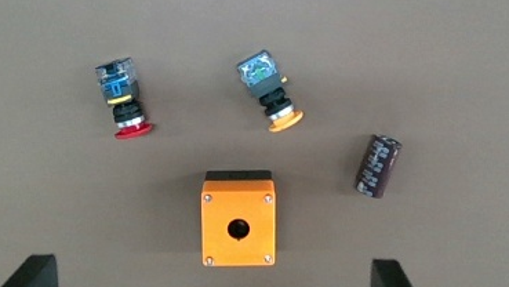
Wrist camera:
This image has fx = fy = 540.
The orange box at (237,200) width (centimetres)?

7.2

